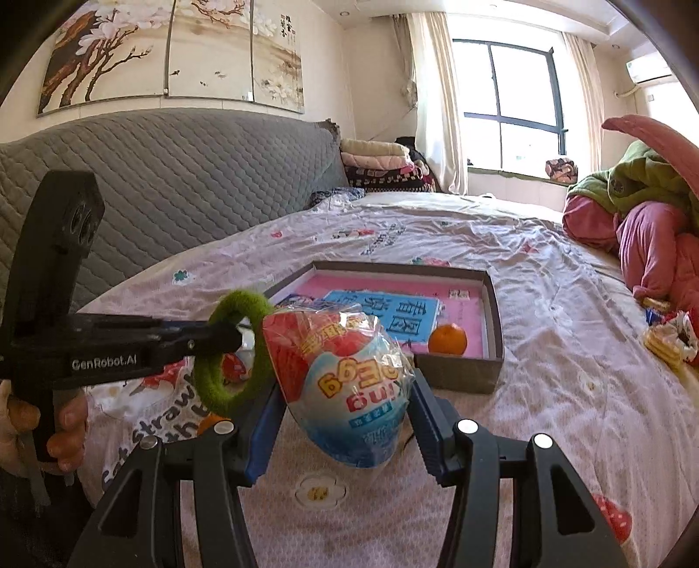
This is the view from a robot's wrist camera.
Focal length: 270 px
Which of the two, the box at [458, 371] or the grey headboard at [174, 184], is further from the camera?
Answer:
My answer is the grey headboard.
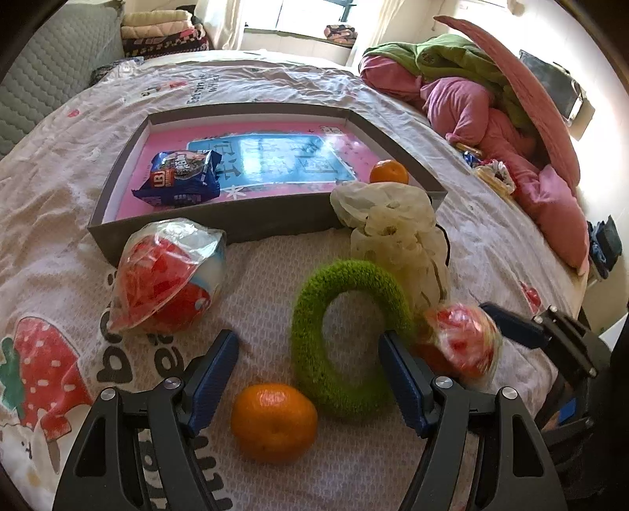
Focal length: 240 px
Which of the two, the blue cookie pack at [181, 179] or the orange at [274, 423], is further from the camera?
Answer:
My answer is the blue cookie pack.
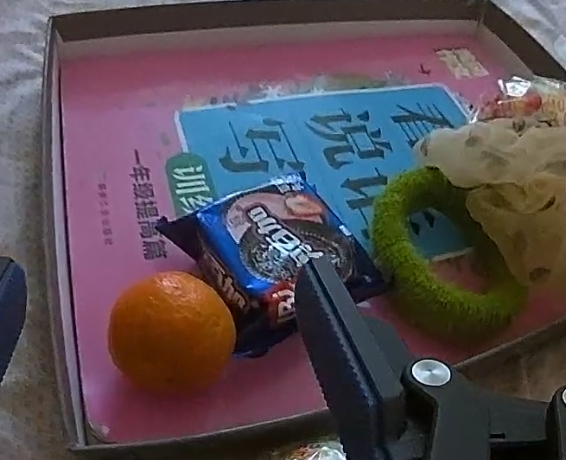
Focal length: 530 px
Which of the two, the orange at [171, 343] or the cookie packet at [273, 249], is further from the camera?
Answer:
My answer is the cookie packet.
